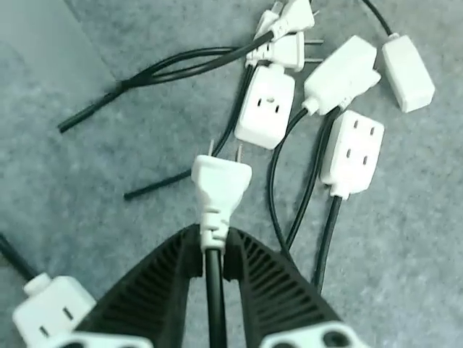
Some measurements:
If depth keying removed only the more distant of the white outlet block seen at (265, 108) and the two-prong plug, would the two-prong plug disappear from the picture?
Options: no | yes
no
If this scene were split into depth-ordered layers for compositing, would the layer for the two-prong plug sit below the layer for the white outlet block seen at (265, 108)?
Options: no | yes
no
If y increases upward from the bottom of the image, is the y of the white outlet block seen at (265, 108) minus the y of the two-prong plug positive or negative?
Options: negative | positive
positive
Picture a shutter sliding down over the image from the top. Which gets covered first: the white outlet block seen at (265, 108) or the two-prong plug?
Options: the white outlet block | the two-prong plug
the white outlet block
